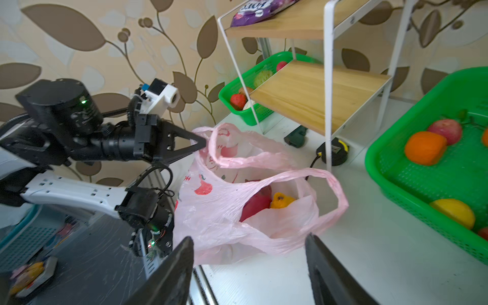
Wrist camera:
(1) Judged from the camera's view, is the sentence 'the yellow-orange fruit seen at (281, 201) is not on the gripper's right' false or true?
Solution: False
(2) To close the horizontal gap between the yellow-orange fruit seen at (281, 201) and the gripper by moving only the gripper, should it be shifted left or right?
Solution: Right
